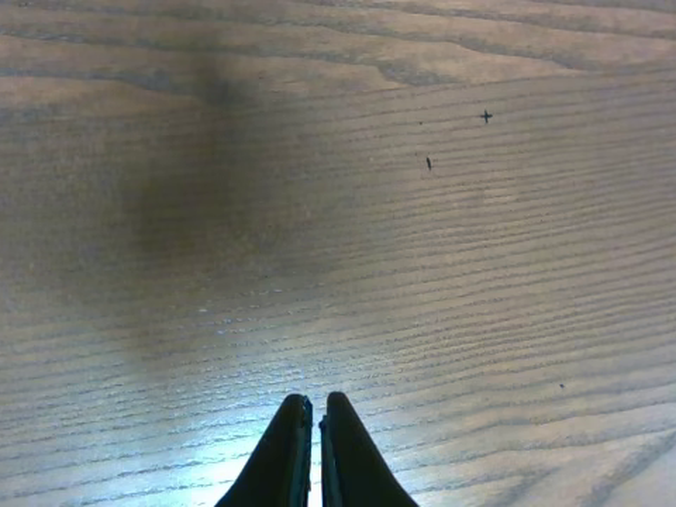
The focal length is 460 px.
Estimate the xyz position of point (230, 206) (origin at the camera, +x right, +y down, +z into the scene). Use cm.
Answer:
(-4.4, -1.9, 18.5)

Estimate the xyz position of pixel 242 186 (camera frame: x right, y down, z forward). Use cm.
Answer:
(-4.0, -2.8, 18.7)

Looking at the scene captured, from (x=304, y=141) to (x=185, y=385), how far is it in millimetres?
111

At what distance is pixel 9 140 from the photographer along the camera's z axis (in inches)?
6.51

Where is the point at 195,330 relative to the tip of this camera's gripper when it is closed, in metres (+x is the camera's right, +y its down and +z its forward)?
(-0.049, -0.004, 0.081)

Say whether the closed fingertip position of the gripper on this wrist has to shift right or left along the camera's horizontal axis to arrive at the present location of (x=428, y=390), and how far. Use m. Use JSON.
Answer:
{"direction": "right", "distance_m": 0.046}

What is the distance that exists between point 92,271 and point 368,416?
0.409 feet

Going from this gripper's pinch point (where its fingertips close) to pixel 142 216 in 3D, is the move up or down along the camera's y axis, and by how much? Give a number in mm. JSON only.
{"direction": "up", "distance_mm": 49}

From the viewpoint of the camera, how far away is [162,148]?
18.0 centimetres

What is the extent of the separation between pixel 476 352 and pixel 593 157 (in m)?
0.115

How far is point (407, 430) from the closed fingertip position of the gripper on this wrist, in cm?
11.4

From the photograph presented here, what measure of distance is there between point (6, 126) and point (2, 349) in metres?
0.085

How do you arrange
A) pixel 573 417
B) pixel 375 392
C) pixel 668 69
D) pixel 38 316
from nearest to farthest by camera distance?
pixel 38 316 → pixel 375 392 → pixel 573 417 → pixel 668 69

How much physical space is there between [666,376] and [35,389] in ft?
0.918

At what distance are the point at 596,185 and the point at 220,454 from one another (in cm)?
21.3

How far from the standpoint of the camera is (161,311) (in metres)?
0.174

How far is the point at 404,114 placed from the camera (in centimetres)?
20.9

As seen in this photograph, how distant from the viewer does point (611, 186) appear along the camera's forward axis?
23.4cm

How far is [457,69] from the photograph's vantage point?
0.715 feet

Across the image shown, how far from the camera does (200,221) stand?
181 mm

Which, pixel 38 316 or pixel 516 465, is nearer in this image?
pixel 38 316

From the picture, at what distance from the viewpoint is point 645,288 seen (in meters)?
0.233

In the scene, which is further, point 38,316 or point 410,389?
point 410,389

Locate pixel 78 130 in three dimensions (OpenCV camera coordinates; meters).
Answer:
(-0.102, -0.048, 0.172)

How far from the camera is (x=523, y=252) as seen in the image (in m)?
0.217

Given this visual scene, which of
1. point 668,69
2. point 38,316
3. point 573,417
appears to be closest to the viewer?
point 38,316

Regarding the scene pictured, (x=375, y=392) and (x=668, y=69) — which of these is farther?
(x=668, y=69)
